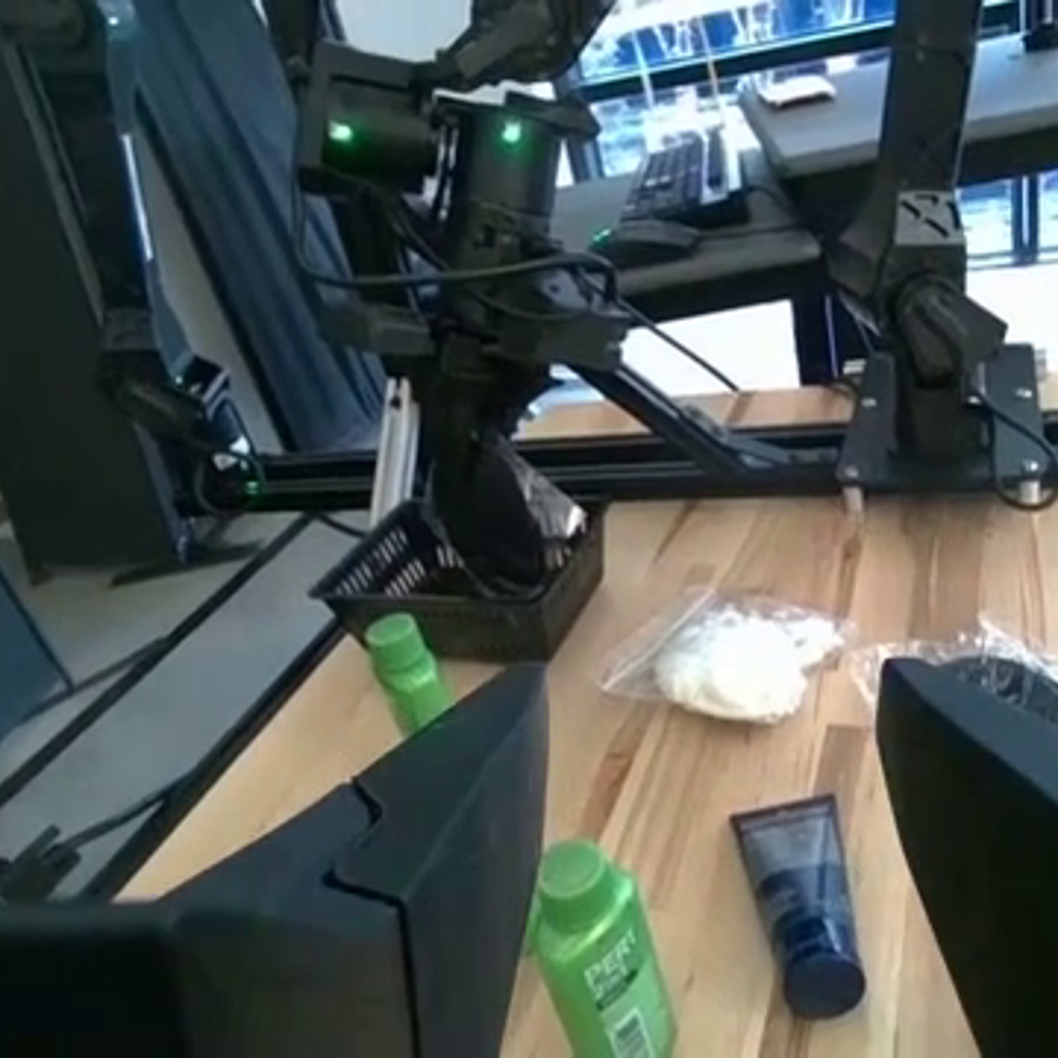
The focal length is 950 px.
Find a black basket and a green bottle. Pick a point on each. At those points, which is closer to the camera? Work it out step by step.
Black basket: pixel (465, 621), depth ~ 53.1 cm
Green bottle: pixel (598, 956), depth ~ 28.4 cm
Depths: 28.4 < 53.1
Closer to the camera: green bottle
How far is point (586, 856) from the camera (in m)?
0.29
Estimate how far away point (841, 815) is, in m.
0.40
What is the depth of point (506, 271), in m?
0.47
